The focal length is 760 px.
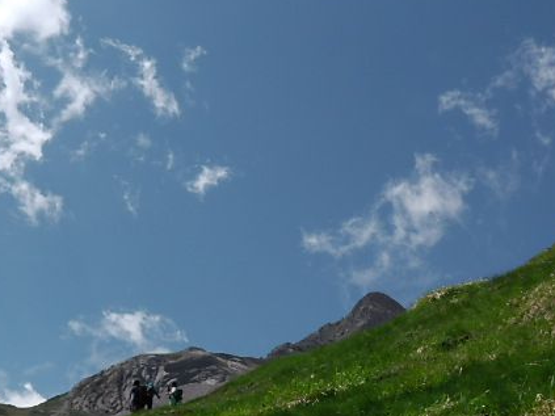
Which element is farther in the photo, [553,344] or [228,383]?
[228,383]

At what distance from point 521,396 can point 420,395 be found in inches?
144

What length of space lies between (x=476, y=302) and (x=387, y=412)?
659 inches

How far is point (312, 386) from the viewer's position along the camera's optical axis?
28182 millimetres

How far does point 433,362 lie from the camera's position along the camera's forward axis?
2481cm

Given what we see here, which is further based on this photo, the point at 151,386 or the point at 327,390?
the point at 151,386

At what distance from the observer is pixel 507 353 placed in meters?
22.3

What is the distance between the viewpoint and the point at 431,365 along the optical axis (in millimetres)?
24141

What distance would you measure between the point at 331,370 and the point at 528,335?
9420 mm

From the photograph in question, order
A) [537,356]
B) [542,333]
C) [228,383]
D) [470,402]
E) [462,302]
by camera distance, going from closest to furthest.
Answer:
1. [470,402]
2. [537,356]
3. [542,333]
4. [462,302]
5. [228,383]

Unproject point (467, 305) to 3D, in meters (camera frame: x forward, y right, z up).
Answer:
(34.78, 8.58, -4.40)

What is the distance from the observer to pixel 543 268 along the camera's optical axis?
35105mm

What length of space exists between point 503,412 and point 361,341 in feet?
65.2

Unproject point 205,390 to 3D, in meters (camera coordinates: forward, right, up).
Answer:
(79.18, -7.59, -19.16)

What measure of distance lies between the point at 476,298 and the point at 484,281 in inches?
140

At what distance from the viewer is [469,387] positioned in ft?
59.9

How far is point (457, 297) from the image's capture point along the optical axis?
3729cm

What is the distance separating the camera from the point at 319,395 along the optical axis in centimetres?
2555

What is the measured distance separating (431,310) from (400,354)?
7436mm

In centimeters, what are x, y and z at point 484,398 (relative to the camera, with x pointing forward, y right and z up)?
(1668, 449, -413)

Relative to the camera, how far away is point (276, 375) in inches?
1429

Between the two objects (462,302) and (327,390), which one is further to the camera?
(462,302)

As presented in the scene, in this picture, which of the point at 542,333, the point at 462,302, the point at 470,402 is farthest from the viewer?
the point at 462,302
